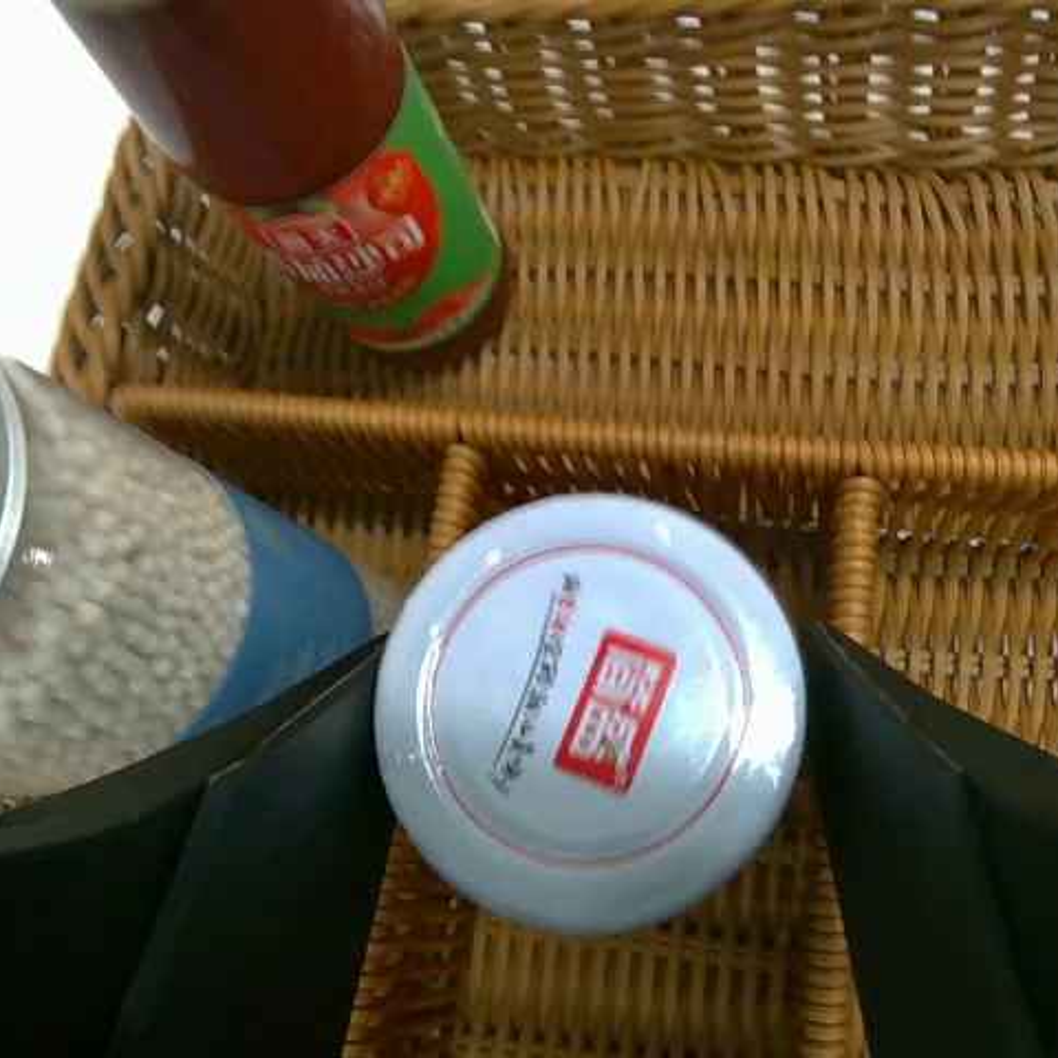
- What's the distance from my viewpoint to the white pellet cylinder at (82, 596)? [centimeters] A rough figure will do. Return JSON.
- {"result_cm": 11}
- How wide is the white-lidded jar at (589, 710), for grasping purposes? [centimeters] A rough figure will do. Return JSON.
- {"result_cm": 6}
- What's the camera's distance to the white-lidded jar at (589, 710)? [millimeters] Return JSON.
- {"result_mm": 112}
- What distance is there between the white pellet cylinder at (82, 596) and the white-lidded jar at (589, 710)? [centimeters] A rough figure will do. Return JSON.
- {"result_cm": 6}
